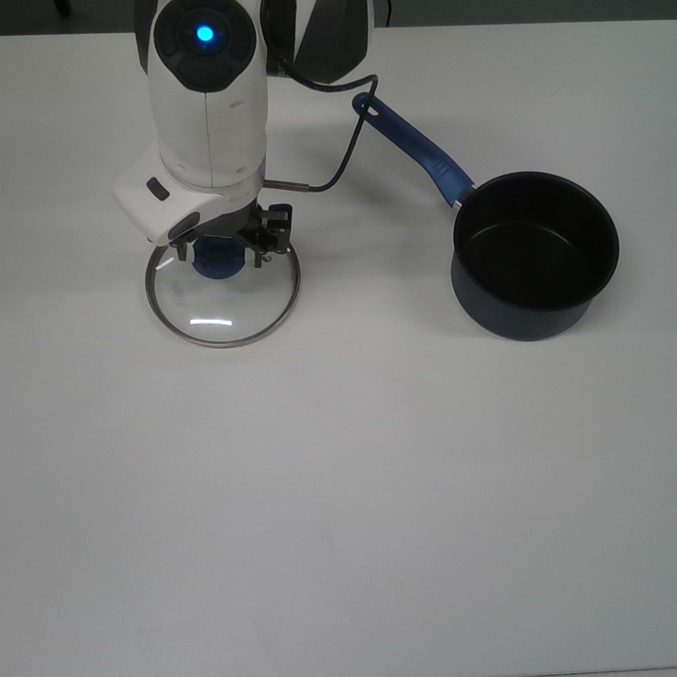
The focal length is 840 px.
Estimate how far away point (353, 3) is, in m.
0.637
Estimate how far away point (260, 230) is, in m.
0.855
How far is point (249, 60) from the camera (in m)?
0.572
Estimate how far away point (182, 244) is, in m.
0.844
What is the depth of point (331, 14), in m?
0.634
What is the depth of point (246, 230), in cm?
81.5
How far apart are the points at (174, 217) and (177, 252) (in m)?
0.201
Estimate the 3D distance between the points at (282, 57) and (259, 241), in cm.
22.7
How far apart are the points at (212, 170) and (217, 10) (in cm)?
12.6
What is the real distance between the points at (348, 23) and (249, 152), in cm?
12.4
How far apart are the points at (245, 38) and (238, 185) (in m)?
0.135
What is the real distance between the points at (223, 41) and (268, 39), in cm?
8.0
